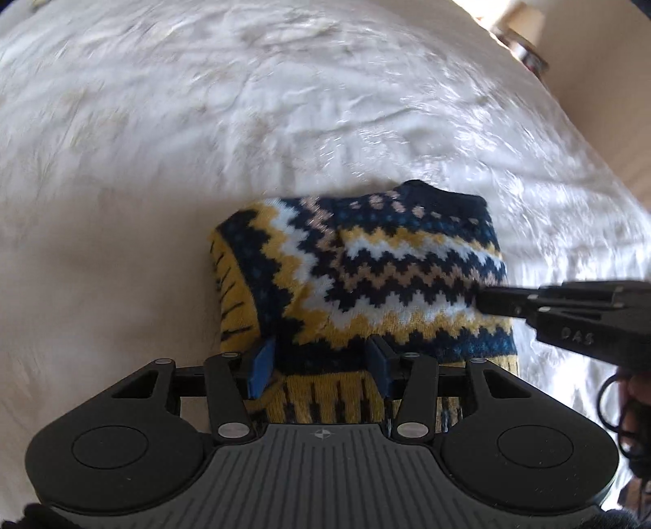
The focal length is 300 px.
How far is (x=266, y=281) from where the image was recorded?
153mm

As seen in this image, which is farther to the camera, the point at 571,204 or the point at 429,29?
the point at 429,29

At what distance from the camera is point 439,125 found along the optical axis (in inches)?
13.12

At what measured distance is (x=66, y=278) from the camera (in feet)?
0.46

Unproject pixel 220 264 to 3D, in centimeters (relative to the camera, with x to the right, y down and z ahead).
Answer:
(-5.6, -0.4, 16.1)

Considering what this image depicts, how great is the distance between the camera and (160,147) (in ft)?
0.66

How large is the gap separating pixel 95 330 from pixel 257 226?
117mm

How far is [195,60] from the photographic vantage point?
26.0cm

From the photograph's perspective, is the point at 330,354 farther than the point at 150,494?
Yes

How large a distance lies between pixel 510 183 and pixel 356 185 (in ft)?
0.79

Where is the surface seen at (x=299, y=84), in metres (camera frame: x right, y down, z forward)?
(-0.026, -0.208, 0.289)

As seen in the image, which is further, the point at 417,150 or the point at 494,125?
the point at 494,125

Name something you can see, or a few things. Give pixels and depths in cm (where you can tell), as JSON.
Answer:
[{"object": "small knitted sweater", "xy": [365, 276], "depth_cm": 17.2}, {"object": "lamp", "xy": [525, 33]}, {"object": "white bedspread", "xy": [204, 121], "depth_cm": 22.4}]

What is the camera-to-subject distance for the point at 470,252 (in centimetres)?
20.1

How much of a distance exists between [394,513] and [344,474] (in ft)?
0.04

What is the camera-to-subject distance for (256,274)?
0.504 ft

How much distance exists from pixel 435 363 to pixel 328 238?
10.6cm

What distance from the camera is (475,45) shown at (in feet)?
2.33
